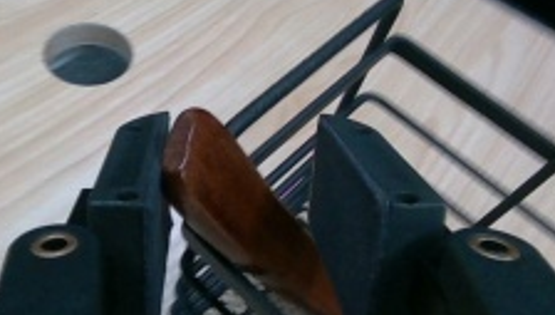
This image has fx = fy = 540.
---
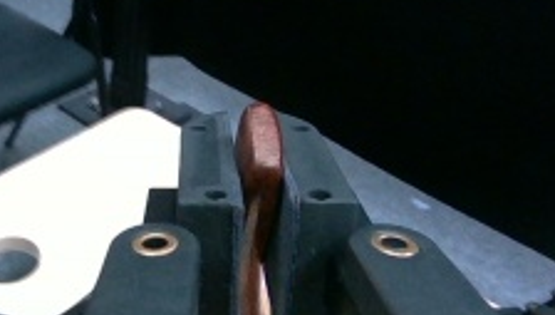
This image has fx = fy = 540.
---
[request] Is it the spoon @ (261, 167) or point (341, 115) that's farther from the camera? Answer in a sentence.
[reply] As for the spoon @ (261, 167) and point (341, 115), the farther away is point (341, 115).
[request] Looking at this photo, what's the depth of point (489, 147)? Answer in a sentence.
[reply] The depth of point (489, 147) is 131.1 centimetres.
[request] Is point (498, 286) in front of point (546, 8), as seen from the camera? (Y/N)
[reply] N
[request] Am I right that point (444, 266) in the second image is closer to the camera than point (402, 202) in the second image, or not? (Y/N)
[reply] Y
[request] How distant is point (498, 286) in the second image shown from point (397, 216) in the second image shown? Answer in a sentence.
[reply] In the real scene, point (397, 216) in the second image shown and point (498, 286) in the second image shown are separated by 27.3 centimetres, point to point.
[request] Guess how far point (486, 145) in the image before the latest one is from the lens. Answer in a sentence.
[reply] Point (486, 145) in the image before the latest one appears at a camera distance of 32.1 centimetres.
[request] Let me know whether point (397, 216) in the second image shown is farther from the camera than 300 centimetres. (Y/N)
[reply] N
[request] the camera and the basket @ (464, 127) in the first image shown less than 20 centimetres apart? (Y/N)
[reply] N
